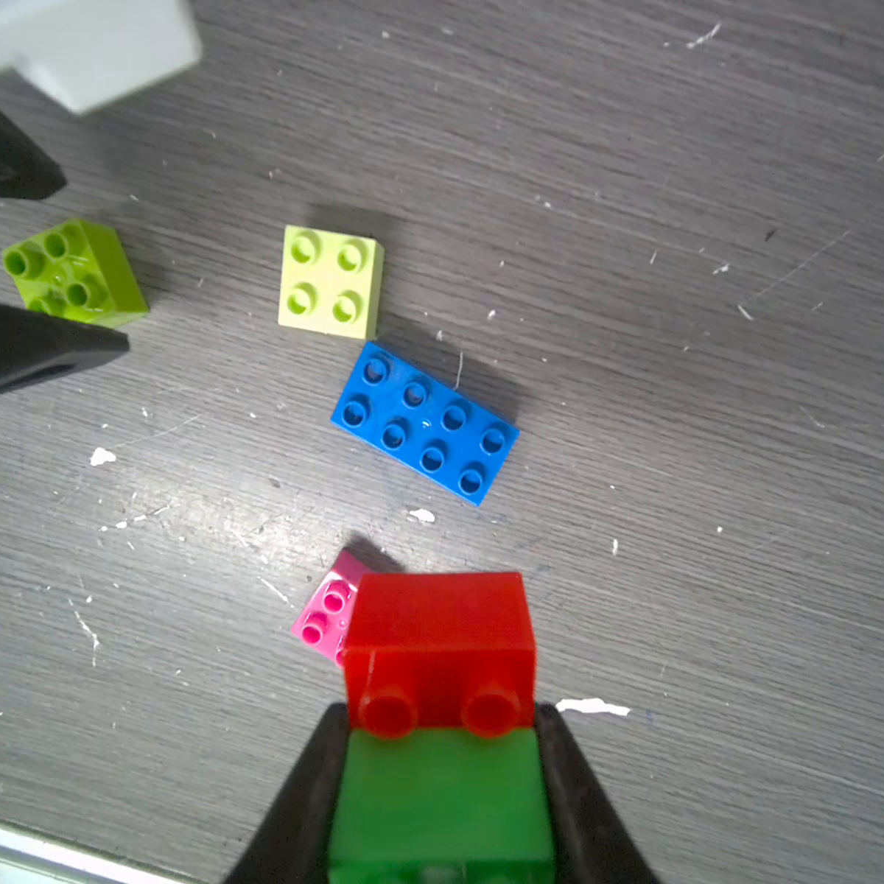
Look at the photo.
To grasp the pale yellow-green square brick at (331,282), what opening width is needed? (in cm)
3.5 cm
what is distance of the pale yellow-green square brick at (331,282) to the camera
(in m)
The depth is 0.173 m.
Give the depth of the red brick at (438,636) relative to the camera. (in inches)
The depth is 3.1 in.
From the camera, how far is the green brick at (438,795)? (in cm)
The green brick at (438,795) sits about 7.2 cm away.
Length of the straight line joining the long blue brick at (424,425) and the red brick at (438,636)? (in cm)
About 10.8 cm apart.
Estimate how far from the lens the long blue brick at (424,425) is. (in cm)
Its depth is about 18.0 cm.
